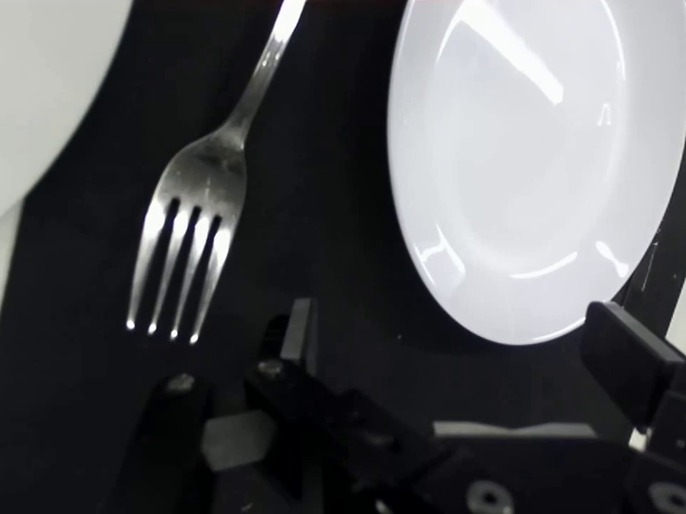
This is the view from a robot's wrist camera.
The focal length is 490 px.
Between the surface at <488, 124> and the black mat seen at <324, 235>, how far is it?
8.5cm
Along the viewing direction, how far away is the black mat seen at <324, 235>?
17.1cm
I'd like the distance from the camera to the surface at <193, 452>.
8.7cm
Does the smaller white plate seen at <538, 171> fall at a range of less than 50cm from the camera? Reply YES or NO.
YES
